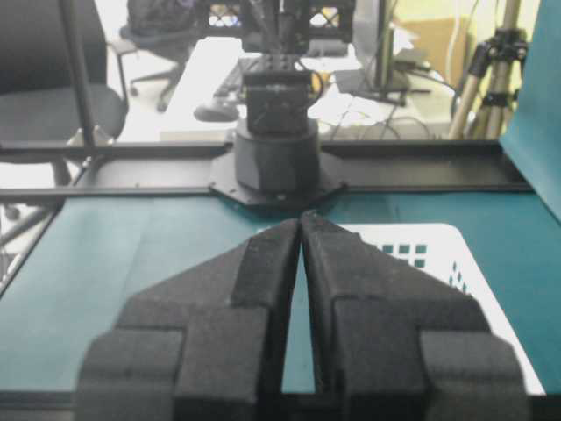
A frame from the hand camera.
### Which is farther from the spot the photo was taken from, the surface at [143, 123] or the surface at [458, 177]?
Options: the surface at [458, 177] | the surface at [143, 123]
the surface at [143, 123]

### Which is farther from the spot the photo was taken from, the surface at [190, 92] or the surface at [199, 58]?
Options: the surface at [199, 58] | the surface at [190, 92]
the surface at [199, 58]

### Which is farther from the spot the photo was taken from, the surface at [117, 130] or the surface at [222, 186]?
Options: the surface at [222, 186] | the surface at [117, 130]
the surface at [117, 130]

